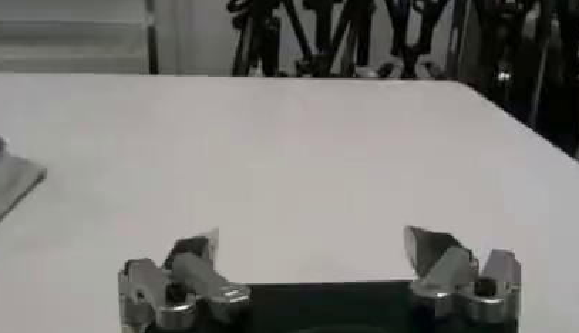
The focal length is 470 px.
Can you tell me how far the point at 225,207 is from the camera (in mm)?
351

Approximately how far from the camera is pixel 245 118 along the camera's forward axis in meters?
0.523

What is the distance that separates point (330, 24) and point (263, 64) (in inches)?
8.52

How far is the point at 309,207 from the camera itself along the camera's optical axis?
35.5 centimetres

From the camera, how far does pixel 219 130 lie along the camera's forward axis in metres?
0.489

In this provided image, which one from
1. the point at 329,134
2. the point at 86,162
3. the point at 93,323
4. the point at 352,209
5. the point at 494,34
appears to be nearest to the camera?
the point at 93,323

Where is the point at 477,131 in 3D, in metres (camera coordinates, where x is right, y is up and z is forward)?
(0.206, 0.038, 0.508)

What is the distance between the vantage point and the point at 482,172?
16.35 inches

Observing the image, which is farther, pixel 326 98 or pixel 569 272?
pixel 326 98

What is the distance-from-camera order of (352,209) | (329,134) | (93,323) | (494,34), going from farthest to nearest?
(494,34) > (329,134) > (352,209) > (93,323)

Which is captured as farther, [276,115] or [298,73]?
[298,73]

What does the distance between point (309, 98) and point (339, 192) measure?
0.797ft

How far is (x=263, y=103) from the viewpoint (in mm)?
571

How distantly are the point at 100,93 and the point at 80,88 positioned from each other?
0.036m

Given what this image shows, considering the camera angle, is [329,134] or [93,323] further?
[329,134]

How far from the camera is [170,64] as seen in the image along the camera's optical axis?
1.387 m

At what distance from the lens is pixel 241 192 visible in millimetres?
373

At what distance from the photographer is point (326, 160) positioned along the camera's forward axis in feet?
1.413

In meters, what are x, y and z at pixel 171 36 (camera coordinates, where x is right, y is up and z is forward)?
(-0.350, 0.386, 1.391)

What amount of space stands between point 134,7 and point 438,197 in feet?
3.880

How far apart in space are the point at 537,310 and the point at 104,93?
51.8cm

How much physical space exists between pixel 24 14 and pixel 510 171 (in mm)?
1329

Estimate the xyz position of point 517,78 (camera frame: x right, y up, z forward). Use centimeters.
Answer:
(62.6, 24.0, 126.1)
